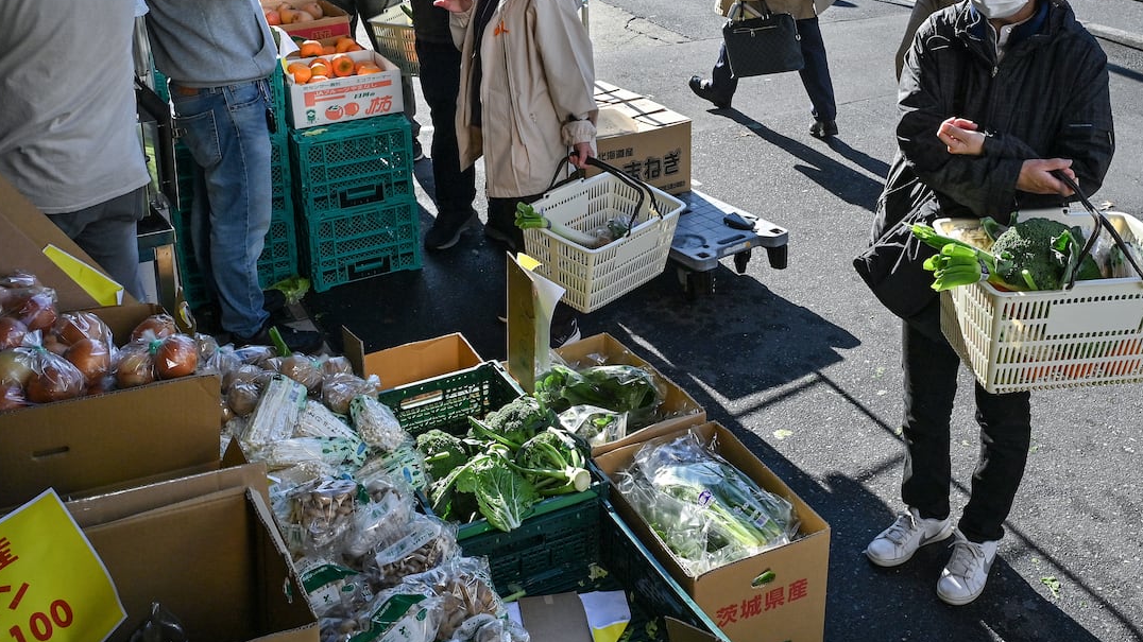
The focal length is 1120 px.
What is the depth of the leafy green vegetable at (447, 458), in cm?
328.3
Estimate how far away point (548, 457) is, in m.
3.10
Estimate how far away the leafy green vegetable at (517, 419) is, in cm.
330.1
